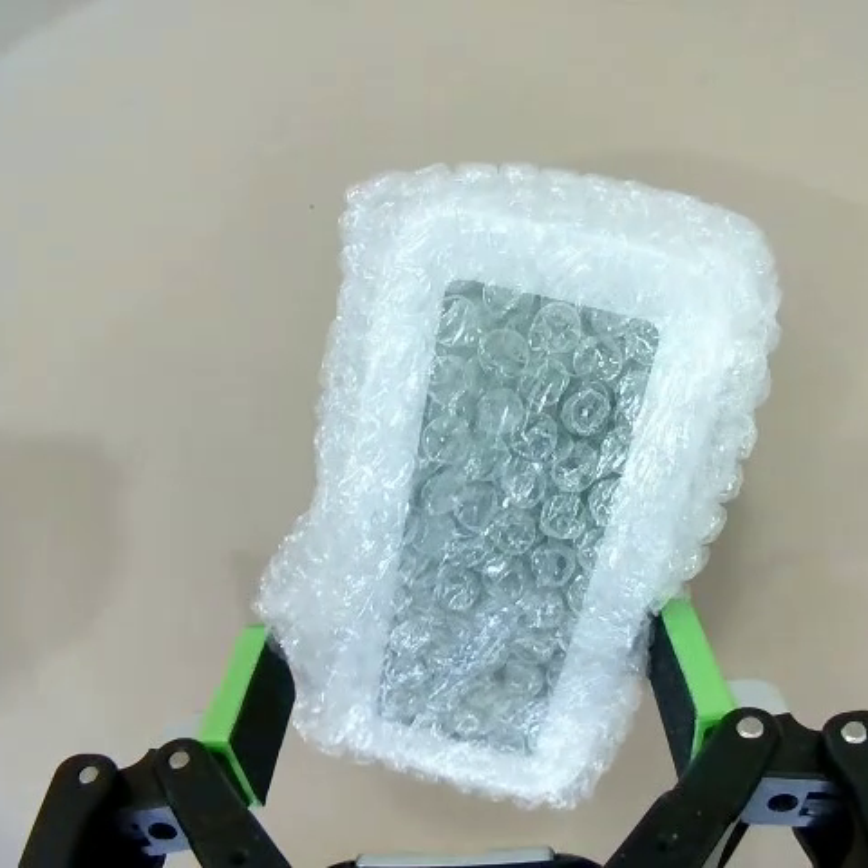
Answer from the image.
To grasp the wrapping, what opening width is needed (centimeters)? Round it. Return JSON.
Answer: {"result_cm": 9}
I'd like the distance from the camera to the wrapping. Use centimeters. Round it. Return JSON.
Answer: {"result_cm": 12}
